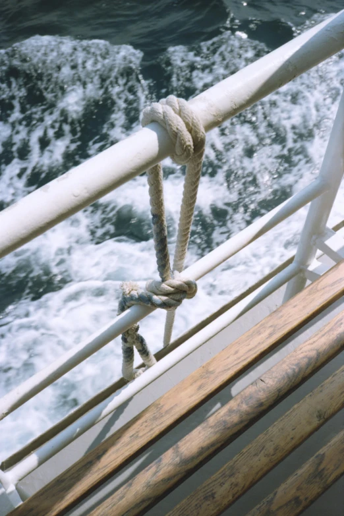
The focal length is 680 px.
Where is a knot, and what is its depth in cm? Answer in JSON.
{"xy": [157, 294], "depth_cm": 150.9}
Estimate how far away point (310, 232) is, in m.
1.931
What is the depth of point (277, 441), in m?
1.542
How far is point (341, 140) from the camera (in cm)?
166.0
